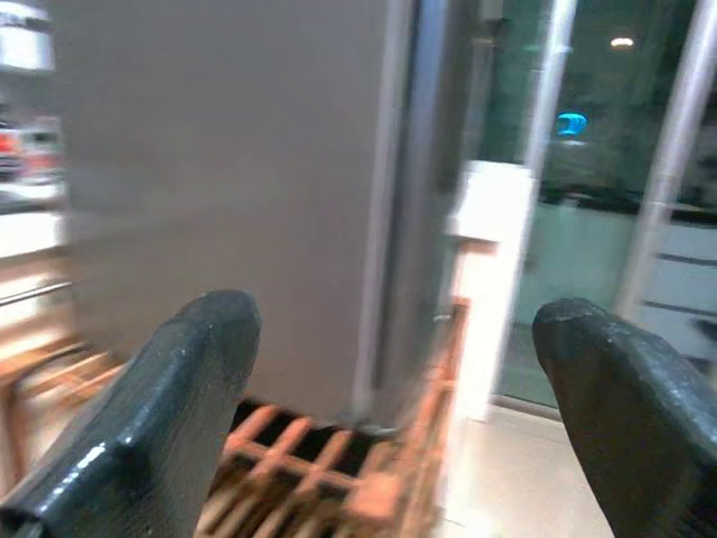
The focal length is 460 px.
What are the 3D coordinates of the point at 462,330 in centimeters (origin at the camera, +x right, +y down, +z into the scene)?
(20.0, 12.2, 93.0)

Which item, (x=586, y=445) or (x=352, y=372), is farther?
(x=352, y=372)

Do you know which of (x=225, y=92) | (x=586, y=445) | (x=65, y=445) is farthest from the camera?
(x=225, y=92)

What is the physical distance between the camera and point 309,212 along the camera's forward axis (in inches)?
16.09

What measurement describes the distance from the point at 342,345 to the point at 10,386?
41.7 cm

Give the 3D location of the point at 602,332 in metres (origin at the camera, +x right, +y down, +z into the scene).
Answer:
(0.042, 0.011, 0.079)

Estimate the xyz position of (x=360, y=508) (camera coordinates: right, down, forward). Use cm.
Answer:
(-0.3, 19.9, 38.2)

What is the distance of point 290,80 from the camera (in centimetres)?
37.9

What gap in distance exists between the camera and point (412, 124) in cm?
36.7

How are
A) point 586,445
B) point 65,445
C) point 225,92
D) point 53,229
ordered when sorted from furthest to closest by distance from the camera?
point 53,229 > point 225,92 > point 586,445 > point 65,445

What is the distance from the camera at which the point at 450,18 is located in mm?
348

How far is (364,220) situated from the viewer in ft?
1.28

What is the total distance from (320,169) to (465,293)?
589 millimetres

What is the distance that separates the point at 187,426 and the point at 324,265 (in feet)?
1.16

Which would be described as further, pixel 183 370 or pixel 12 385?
pixel 12 385

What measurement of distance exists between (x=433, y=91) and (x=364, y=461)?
34.0cm

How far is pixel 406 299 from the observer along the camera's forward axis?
42.3 centimetres

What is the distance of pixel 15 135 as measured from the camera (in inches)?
34.43

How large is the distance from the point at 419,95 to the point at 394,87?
0.068 feet

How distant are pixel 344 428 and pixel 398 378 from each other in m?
0.08

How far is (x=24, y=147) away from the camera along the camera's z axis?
0.89m

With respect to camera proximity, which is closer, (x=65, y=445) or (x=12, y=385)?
(x=65, y=445)

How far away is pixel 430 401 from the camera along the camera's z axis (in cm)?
58.1
